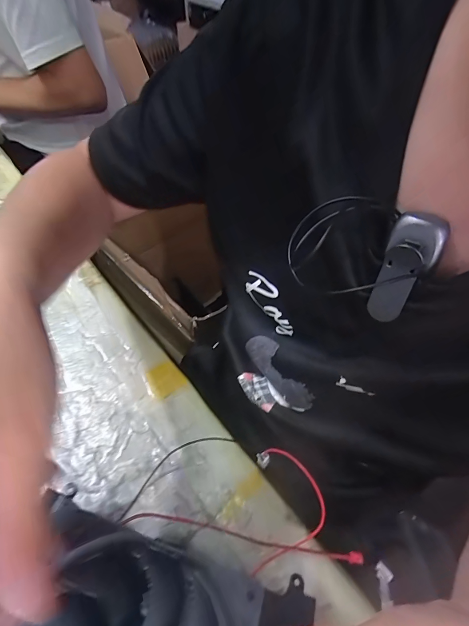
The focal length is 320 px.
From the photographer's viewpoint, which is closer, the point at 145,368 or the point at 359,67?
the point at 359,67

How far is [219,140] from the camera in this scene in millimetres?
246

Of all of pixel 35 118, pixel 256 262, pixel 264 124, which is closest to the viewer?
pixel 264 124

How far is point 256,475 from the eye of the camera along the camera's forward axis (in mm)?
283

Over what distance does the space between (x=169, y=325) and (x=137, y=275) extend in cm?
13.8

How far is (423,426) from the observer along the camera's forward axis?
0.711 feet

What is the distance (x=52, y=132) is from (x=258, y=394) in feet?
2.636

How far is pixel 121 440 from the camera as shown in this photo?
293mm

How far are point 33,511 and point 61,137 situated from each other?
0.888 metres

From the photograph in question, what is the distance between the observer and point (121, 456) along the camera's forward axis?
286mm

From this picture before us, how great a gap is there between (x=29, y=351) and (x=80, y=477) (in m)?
0.195

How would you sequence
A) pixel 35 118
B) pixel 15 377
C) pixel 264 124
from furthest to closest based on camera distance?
pixel 35 118 > pixel 264 124 > pixel 15 377

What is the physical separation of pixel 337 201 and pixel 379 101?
0.190 ft

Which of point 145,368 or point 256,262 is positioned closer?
point 256,262

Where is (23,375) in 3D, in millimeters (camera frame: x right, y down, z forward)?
(-83, 25, 126)

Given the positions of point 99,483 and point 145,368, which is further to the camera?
point 145,368

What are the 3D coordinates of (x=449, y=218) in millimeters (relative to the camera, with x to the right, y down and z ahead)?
(103, -45, 153)

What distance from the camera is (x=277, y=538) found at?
25.2 cm

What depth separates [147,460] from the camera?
284mm

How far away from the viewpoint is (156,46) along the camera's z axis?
87.68 inches

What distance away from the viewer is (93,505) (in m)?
0.262

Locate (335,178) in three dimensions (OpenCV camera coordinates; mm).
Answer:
(56, -75, 178)

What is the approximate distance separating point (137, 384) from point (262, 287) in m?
0.165
